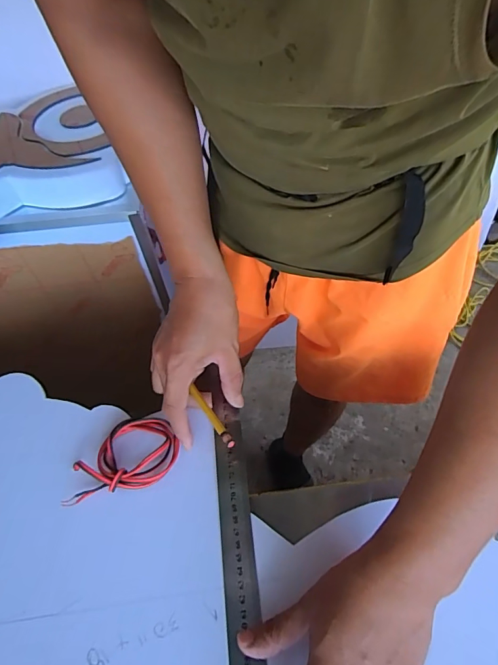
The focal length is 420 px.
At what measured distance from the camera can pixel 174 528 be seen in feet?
1.239

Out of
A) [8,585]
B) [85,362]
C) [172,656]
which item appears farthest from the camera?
[85,362]

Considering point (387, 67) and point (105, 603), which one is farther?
point (105, 603)

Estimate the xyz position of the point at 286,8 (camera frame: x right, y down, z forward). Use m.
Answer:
(0.018, -0.155, 0.200)

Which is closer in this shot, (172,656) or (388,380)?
(172,656)

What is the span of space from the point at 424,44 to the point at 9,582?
0.481 m

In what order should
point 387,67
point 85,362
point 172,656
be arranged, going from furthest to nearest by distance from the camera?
point 85,362, point 172,656, point 387,67

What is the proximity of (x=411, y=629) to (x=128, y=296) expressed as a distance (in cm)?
69.7

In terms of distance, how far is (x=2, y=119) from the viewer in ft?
2.393

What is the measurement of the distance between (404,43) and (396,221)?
232mm

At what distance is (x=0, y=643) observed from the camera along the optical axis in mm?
332

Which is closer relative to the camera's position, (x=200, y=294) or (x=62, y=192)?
(x=200, y=294)

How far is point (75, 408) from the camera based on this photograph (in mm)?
452

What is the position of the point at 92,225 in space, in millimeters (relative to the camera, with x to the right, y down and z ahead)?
(-246, -168, 657)

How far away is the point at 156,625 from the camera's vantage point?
331 mm

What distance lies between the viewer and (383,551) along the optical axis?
0.278 metres

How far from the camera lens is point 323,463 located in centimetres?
117.4

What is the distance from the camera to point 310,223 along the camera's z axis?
45.1 cm

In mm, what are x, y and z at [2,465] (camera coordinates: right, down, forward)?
(-250, 135, 424)

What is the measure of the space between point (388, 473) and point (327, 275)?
855 mm

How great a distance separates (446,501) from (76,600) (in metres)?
0.305

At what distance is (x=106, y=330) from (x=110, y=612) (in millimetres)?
632

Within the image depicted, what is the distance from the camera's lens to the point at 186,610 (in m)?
0.336
